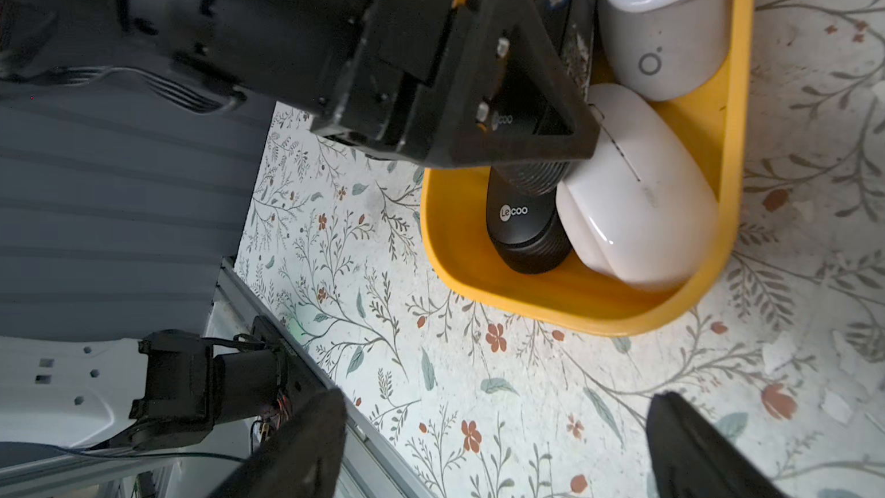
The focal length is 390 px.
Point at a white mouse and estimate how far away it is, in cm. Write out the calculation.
Location: (637, 206)
Endpoints: (615, 277), (664, 122)
Apparent span = sqrt((664 - 615)^2 + (277 - 122)^2) = 163 px
Physical span ≈ 7.2 cm
Depth = focal length * physical span / apparent span = 390 * 7.2 / 163 = 17.2 cm
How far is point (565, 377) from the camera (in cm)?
22.7
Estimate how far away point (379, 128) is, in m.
0.11
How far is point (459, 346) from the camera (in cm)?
28.3
